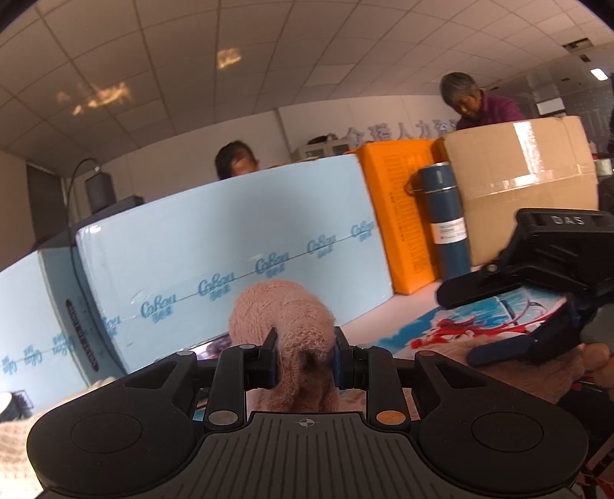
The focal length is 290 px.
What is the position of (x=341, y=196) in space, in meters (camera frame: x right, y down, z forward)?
(0.055, -0.113, 0.466)

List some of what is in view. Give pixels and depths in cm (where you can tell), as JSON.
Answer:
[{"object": "pink knitted sweater", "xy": [284, 319]}, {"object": "orange box", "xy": [399, 219], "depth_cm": 49.3}, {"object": "cardboard box", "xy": [526, 177], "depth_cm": 45.1}, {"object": "blue flask", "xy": [445, 223], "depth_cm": 46.5}]

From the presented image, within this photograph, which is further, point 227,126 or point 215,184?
point 227,126

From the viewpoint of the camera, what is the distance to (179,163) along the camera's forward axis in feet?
11.844

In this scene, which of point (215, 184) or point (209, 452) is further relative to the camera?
point (215, 184)

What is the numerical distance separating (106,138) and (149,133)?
65.0 cm

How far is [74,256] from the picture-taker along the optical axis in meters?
0.300

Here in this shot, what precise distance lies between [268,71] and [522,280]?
3.445 meters

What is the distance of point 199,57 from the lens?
1.984 meters

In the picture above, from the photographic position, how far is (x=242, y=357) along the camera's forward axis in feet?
0.315

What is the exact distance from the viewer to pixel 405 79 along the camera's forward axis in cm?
366.7

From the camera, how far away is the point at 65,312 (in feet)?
0.970

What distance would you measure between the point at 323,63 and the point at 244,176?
332.7 cm

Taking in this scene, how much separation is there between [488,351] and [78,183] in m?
4.764

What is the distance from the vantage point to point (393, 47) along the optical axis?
8.565ft

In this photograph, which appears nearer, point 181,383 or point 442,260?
point 181,383

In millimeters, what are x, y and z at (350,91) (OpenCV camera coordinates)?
(661, -2721, 3878)

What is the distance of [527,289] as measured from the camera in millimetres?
342
